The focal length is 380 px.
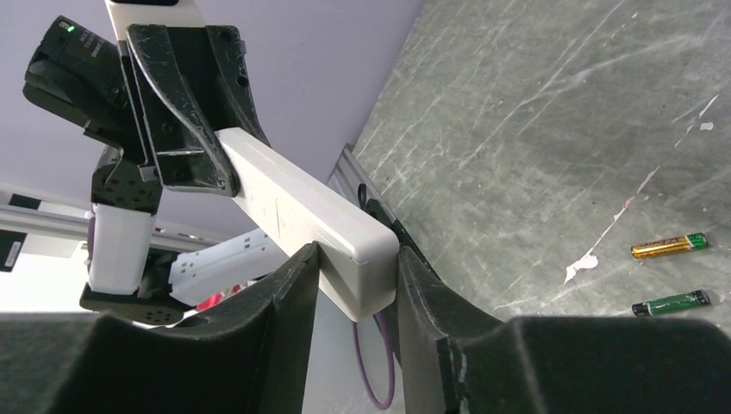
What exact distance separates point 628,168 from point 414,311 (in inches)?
11.61

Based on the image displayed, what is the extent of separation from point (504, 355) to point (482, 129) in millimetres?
445

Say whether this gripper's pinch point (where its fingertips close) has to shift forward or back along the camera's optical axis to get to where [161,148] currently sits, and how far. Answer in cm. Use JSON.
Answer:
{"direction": "forward", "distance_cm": 8.0}

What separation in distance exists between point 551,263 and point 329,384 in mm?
426

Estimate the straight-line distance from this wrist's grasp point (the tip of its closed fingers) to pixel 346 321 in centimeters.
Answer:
48.6

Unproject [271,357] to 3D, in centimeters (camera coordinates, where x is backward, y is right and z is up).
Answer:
(-7.8, -2.1, -3.2)

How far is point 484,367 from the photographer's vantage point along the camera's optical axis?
1.76 inches

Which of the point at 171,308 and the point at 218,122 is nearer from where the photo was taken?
the point at 218,122

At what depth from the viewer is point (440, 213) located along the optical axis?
0.482 meters

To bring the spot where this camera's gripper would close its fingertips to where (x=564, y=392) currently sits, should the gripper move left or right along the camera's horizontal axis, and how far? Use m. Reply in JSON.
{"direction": "right", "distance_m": 0.021}

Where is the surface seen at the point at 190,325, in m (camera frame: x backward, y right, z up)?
(-0.070, -0.034, -0.023)

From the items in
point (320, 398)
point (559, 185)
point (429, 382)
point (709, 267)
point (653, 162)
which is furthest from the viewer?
point (320, 398)

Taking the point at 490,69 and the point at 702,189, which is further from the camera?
the point at 490,69

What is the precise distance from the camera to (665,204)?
0.271 meters

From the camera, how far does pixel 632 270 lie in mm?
279

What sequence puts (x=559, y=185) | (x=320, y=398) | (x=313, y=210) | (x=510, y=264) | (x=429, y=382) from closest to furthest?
(x=429, y=382)
(x=313, y=210)
(x=559, y=185)
(x=510, y=264)
(x=320, y=398)

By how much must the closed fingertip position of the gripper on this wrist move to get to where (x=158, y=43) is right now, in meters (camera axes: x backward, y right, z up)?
(-0.069, -0.121, 0.114)

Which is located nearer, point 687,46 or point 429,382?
point 429,382

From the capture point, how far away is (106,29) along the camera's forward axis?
54.1 cm

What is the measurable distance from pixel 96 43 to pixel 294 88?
41.9cm

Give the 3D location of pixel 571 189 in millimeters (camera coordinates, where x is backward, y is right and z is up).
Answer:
(-337, 180, 14)

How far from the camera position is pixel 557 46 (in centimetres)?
38.8

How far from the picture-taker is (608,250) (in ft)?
0.974

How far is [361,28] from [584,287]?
1.824ft

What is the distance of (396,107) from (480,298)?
0.374 m

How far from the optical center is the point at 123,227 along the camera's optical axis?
0.385 m

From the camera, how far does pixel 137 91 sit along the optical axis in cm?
23.5
